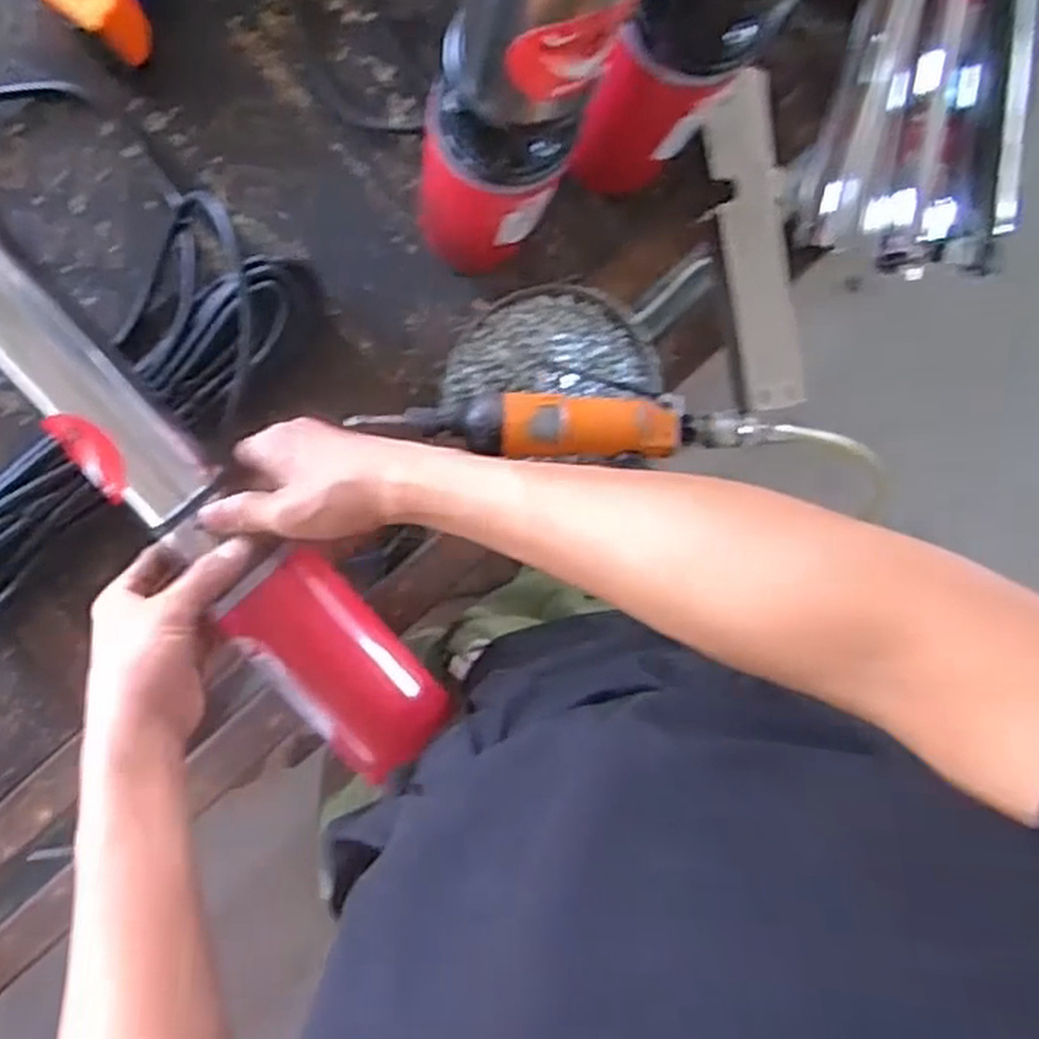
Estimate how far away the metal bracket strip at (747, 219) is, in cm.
57.9
